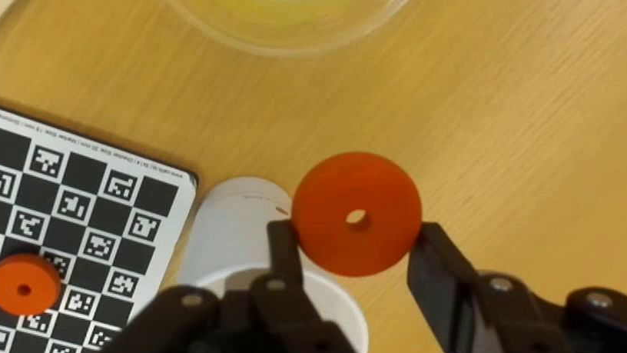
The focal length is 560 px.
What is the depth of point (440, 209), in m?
0.337
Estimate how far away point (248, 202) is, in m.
0.281
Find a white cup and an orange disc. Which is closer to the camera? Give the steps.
White cup: pixel (246, 202), depth ≈ 28.2 cm
Orange disc: pixel (355, 200), depth ≈ 15.9 cm
Compare the depths: 15.9 < 28.2
Answer: orange disc
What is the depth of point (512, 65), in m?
0.300
